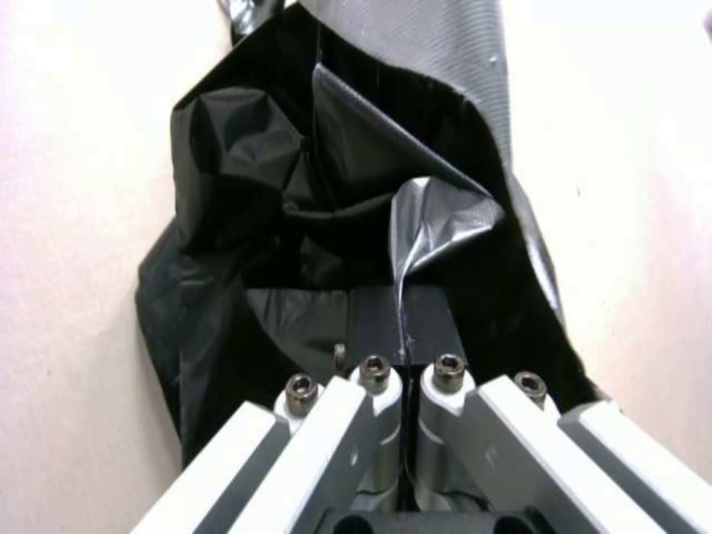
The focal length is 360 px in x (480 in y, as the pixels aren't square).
### What is the true 3D distance from the spot at (116, 313) to the spot at (4, 282)? A rough figure will do.
60 mm

### Camera-to-spot at (4, 282) range? A rough figure will do.
216 mm

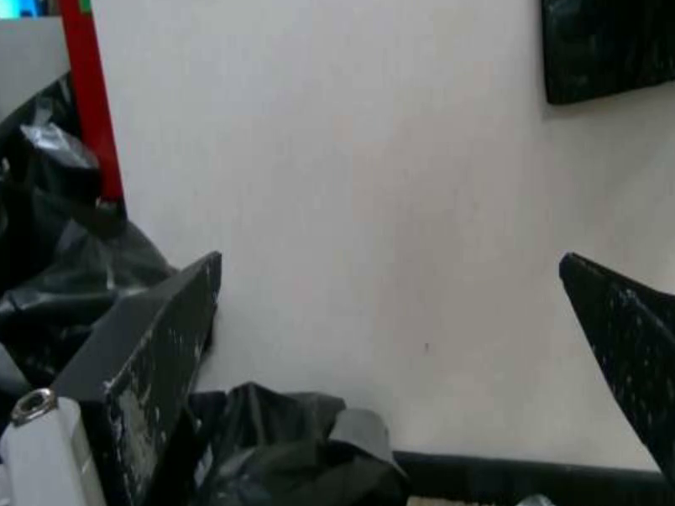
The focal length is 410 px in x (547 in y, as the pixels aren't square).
### What is the true 3D distance from the spot at (180, 252) to the spot at (510, 416)? A rough figure will do.
433 mm

### Camera-to-spot at (536, 361) range? A rough figure will do.
464 mm

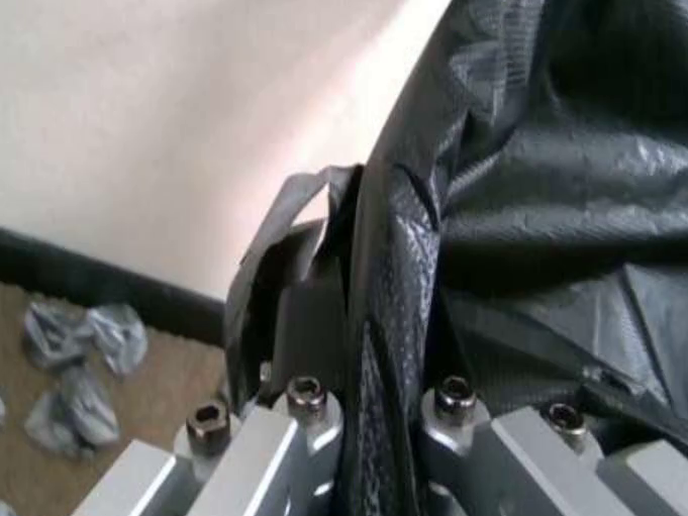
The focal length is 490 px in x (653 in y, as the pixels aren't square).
### What is the true 3D distance from the spot at (44, 223) to the spot at (183, 34)? A rough figure will do.
192 mm

### Camera-to-spot at (44, 223) range? A rough figure will do.
409 mm

